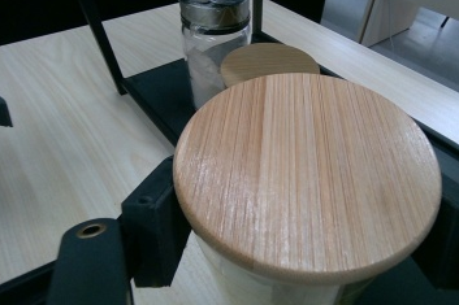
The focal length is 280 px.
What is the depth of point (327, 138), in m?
0.080
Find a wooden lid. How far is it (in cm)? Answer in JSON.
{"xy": [306, 171], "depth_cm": 7.2}
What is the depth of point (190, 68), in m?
0.259
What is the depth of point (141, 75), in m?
0.344
